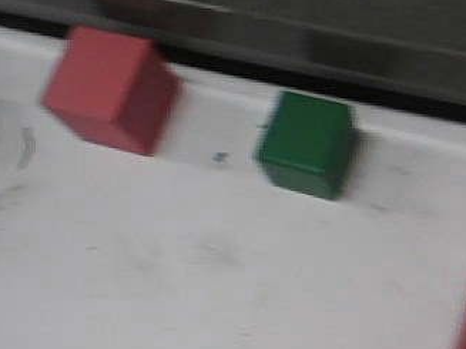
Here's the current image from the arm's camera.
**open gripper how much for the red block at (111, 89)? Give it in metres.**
0.079

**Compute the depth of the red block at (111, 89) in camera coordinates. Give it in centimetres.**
44.9

